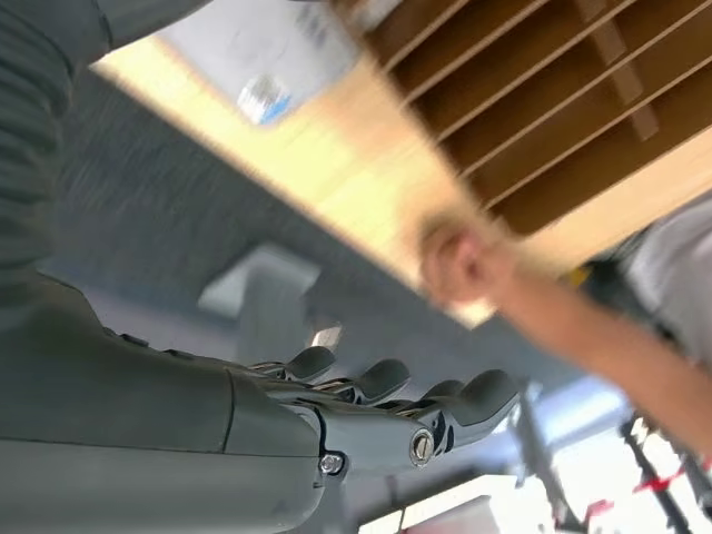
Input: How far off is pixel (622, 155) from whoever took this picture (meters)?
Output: 0.291 m
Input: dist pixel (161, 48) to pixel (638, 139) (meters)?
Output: 0.298 m
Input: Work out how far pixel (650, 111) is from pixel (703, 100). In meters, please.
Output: 0.027 m
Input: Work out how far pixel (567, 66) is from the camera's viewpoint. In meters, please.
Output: 0.270 m
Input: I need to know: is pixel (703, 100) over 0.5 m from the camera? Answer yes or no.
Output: no
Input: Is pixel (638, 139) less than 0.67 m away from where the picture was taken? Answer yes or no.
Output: yes
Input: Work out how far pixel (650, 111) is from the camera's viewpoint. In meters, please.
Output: 0.285 m
